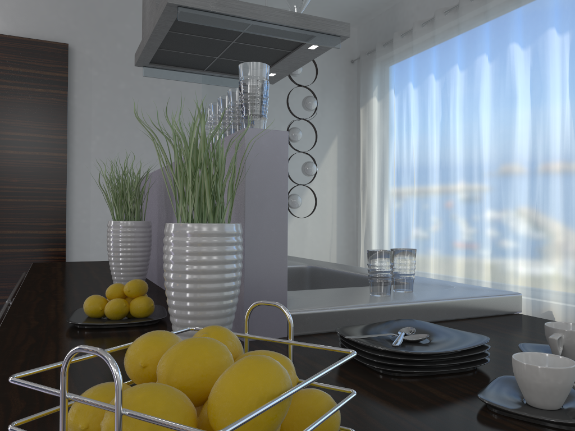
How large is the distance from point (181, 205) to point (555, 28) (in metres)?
3.75

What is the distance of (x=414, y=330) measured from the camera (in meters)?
0.94

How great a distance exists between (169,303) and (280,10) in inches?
72.2

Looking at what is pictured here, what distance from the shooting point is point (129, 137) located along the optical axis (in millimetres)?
4214

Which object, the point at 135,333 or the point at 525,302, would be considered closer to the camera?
the point at 135,333

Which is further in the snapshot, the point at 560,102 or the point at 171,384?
the point at 560,102

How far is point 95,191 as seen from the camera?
4096 millimetres

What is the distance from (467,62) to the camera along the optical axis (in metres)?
4.39

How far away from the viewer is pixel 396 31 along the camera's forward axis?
5477 mm

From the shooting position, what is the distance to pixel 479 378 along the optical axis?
80 centimetres

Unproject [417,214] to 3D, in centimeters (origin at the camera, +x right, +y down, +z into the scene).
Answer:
(130, -1, 496)

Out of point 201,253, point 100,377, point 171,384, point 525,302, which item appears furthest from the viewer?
point 525,302

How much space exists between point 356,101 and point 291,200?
190 cm

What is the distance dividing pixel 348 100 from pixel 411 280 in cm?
505

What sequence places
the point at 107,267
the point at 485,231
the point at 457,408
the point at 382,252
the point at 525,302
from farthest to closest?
the point at 485,231 → the point at 525,302 → the point at 107,267 → the point at 382,252 → the point at 457,408

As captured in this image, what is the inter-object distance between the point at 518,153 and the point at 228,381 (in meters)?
4.13

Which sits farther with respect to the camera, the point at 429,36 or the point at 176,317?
the point at 429,36

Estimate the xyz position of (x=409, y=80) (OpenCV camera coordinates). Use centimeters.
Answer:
(127, -141, 521)

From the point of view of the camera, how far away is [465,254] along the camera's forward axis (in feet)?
14.3

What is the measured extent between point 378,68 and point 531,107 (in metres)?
2.16

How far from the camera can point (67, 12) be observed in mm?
4014

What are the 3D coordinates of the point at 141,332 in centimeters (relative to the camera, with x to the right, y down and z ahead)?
(-32, 26, 111)

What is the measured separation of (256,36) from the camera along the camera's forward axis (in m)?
2.53
